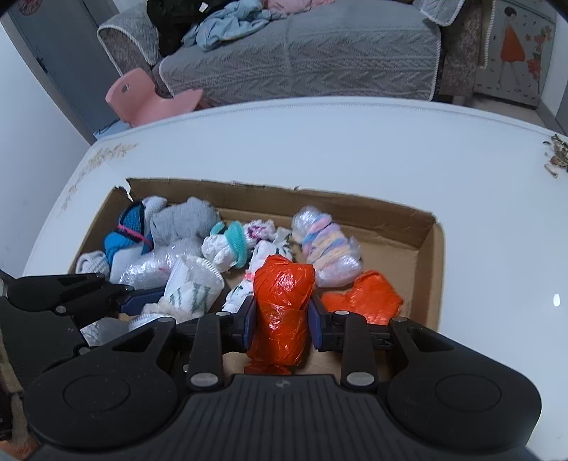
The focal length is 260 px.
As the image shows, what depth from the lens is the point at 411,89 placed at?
0.673 metres

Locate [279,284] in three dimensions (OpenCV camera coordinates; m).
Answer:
(-0.003, 0.018, 0.125)

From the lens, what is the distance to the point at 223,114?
318mm

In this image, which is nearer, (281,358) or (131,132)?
(281,358)

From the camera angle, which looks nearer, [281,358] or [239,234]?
[281,358]

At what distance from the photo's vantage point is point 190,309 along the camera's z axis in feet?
0.498

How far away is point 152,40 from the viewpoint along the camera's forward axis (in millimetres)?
681

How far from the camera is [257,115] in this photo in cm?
29.5

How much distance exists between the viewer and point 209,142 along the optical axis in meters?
0.294

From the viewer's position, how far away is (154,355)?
0.210ft

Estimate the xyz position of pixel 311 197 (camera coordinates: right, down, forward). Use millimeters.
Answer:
(17, -33, 172)

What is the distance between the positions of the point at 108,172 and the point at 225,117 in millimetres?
210

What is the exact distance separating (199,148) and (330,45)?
0.646m

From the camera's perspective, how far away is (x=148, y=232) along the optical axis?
0.213m

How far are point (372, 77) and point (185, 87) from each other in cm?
69.2

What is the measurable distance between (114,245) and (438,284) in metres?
0.246

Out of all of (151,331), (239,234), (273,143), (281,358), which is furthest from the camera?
(273,143)

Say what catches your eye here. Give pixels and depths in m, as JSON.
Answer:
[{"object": "orange plastic bag roll", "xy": [282, 301], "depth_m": 0.122}, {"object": "grey couch", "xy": [302, 53], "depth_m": 0.669}, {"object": "pink chair", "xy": [142, 96], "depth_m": 0.740}, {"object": "white table", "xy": [320, 142], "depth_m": 0.238}]
